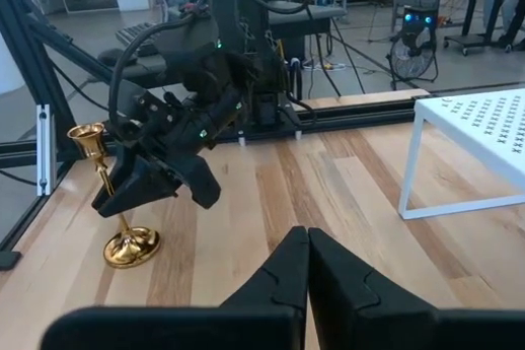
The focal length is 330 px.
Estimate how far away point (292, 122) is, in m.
0.62
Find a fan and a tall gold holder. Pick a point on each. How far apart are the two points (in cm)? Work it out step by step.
Fan: pixel (411, 56), depth ≈ 339.4 cm
Tall gold holder: pixel (132, 247), depth ≈ 38.3 cm
Offset across the image ≈ 210.8 cm
Depth offset = 339.4 - 38.3 = 301.1 cm
Total distance = sqrt(offset across the image^2 + depth offset^2) = sqrt(210.8^2 + 301.1^2) = 367.6 cm
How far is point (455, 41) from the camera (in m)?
4.25
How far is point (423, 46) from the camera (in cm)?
341.4
